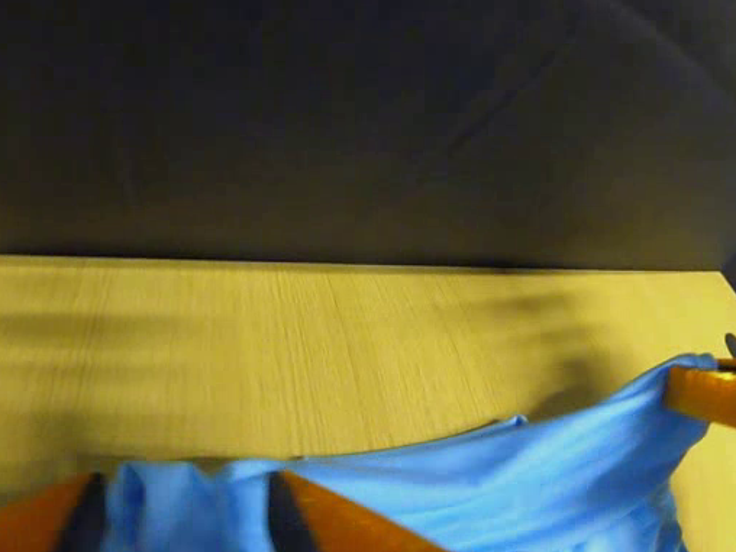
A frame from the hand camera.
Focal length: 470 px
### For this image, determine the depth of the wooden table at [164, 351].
about 26.1 cm

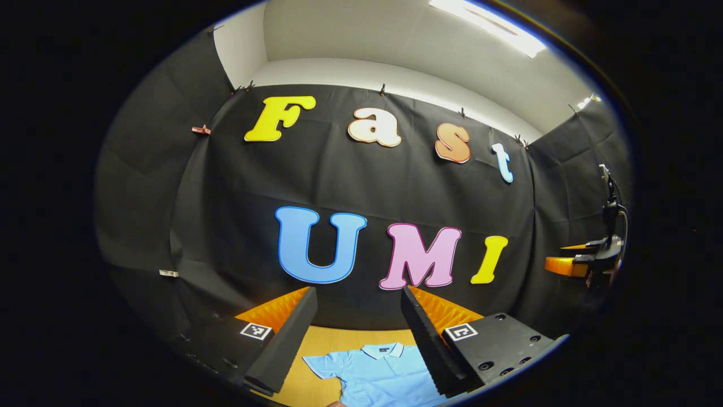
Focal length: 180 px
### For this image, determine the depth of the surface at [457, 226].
about 72.3 cm

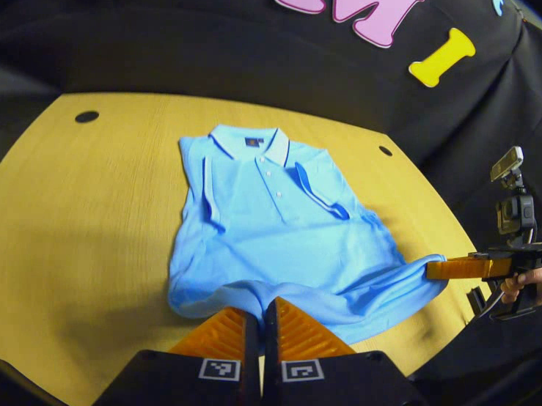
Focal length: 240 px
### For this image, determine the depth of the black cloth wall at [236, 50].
about 40.4 cm

